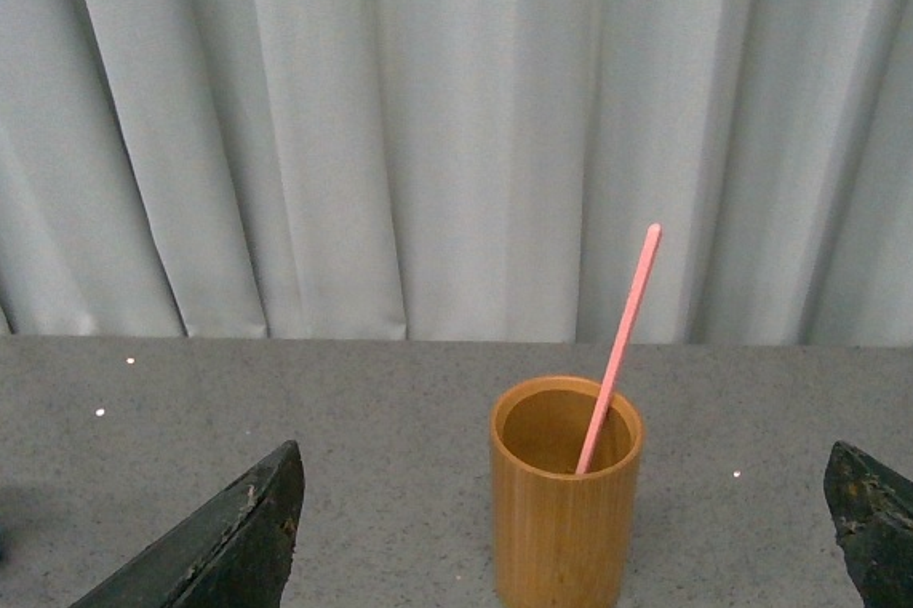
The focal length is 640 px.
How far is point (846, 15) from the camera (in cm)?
49.5
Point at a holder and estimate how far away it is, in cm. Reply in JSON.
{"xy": [563, 528], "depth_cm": 32.6}
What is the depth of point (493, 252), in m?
0.592
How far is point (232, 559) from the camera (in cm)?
7.7
